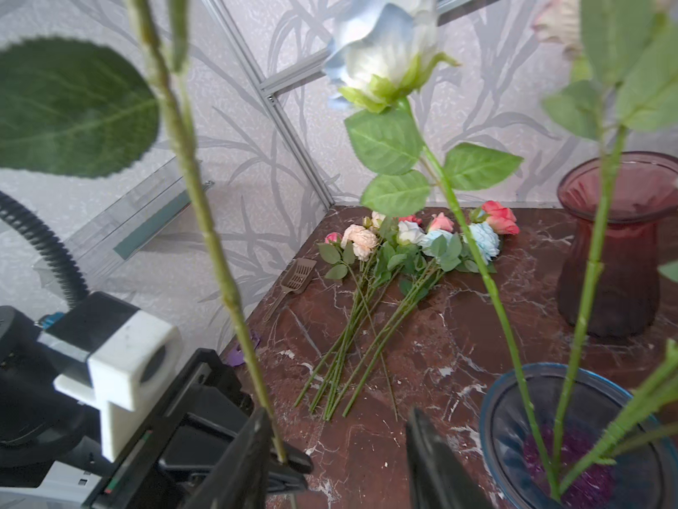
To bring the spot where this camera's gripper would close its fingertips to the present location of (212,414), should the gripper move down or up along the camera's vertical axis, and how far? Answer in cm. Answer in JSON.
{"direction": "down", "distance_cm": 4.1}

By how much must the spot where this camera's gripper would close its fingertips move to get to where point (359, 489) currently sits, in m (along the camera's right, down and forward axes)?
(0.033, 0.269, 0.322)

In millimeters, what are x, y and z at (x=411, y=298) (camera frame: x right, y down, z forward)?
(144, 84, 578)

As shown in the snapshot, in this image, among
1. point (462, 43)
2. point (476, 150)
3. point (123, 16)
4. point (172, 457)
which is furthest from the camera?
point (123, 16)

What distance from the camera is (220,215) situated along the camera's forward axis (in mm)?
791

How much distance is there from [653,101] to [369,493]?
482 millimetres

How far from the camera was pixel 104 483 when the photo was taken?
14.7 cm

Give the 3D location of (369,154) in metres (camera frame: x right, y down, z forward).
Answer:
(0.022, -0.068, 0.211)

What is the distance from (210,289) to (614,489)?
81.2 centimetres

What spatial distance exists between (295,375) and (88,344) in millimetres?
522

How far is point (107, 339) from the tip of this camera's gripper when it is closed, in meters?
0.10

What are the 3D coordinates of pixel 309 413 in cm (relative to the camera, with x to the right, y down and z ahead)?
(-5.5, 27.7, 52.9)

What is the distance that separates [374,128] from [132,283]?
0.70 metres

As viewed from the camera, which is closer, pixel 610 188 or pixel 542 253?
pixel 610 188

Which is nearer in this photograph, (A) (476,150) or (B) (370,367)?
(A) (476,150)

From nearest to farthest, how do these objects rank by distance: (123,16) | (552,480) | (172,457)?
1. (172,457)
2. (552,480)
3. (123,16)

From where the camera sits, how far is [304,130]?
86.8 cm

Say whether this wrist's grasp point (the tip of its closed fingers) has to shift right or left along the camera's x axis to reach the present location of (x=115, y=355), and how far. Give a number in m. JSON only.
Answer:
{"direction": "left", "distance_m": 0.093}

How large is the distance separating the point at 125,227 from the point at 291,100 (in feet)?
1.70

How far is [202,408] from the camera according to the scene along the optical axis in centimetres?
17.7

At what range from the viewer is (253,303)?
893 millimetres

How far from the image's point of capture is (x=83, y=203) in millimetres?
586

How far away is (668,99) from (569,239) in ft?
1.54

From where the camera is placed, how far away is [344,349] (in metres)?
0.58

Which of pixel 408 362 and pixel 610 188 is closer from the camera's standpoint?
pixel 610 188

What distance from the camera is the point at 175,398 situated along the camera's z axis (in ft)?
0.61

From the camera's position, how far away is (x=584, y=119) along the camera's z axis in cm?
17.7
